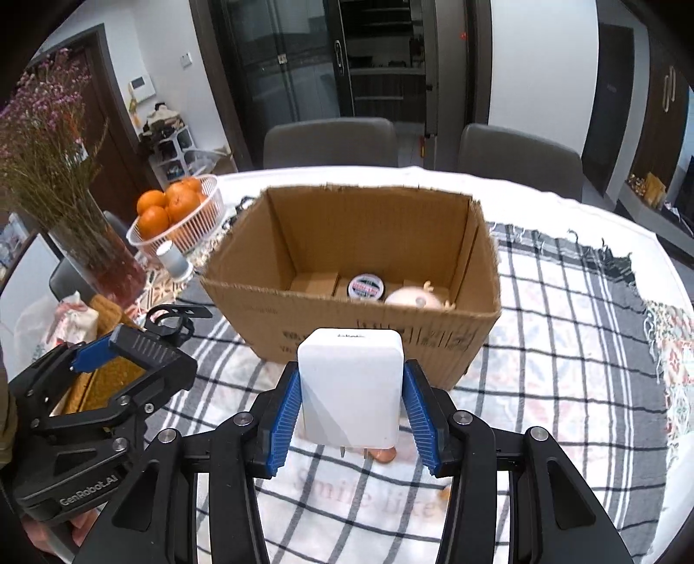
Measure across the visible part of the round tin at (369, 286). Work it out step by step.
True span ≈ 4.6 cm
Opposite edges: (348, 284), (384, 288)
Span in the image = √((384 − 348)² + (288 − 284)²) = 36 px
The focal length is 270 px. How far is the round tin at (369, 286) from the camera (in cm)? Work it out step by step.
Depth = focal length × true span ÷ span in the image = 270 × 4.6 ÷ 36 = 34.5 cm
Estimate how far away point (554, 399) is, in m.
0.23
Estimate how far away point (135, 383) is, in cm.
9.0
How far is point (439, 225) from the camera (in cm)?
26.9
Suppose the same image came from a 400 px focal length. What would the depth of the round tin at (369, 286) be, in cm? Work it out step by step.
Depth = focal length × true span ÷ span in the image = 400 × 4.6 ÷ 36 = 51.1 cm
